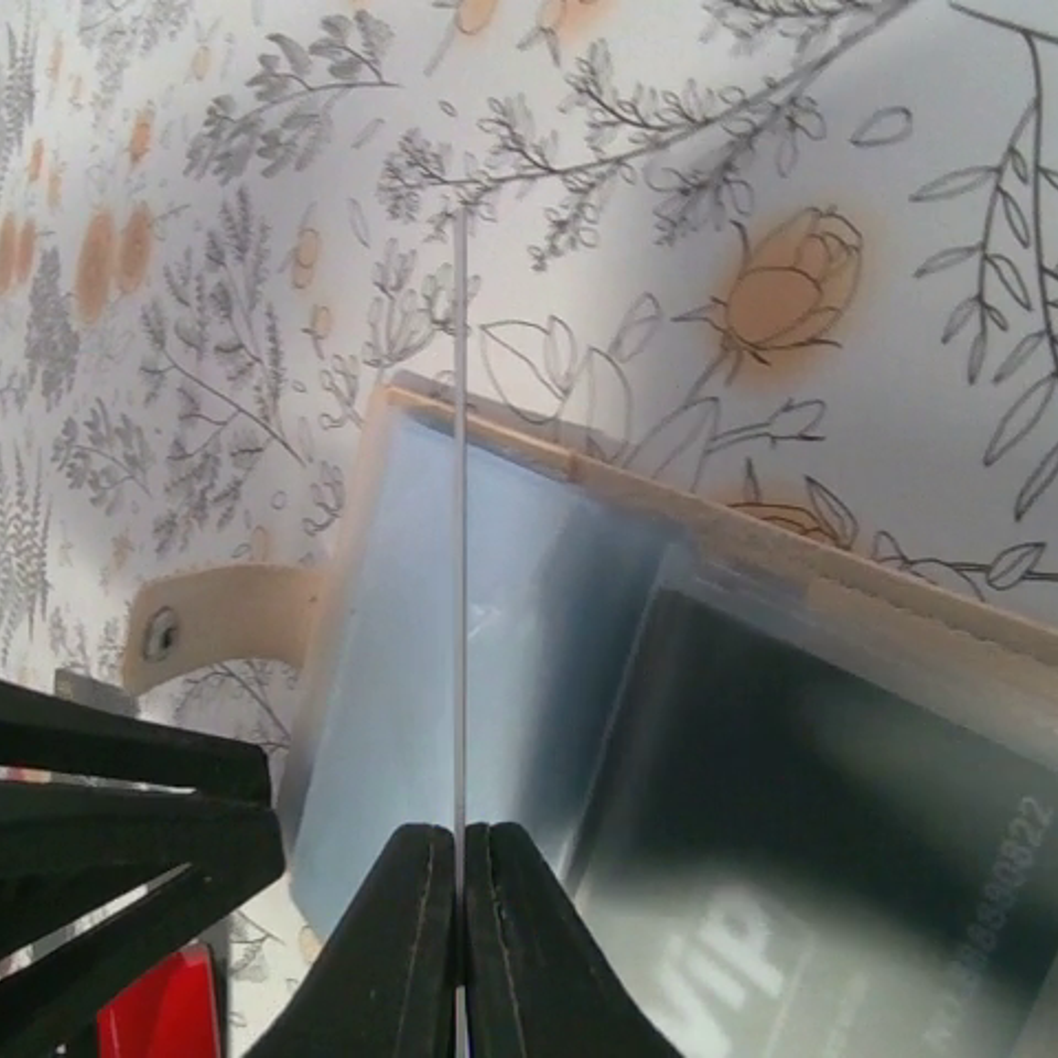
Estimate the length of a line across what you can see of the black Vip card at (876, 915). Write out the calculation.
Physical size: about 5.3 cm
Opposite edges: (599, 782), (1038, 993)
Size in pixels = sqrt((1038 - 599)^2 + (993 - 782)^2) = 487 px
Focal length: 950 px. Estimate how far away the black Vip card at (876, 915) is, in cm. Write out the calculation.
Depth = focal length * physical size / size in pixels = 950 * 5.3 / 487 = 10.3 cm
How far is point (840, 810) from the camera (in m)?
0.10
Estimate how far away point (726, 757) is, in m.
0.11
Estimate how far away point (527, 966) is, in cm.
6.4
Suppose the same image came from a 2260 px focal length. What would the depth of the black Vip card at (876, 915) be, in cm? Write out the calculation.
Depth = focal length * physical size / size in pixels = 2260 * 5.3 / 487 = 24.6 cm
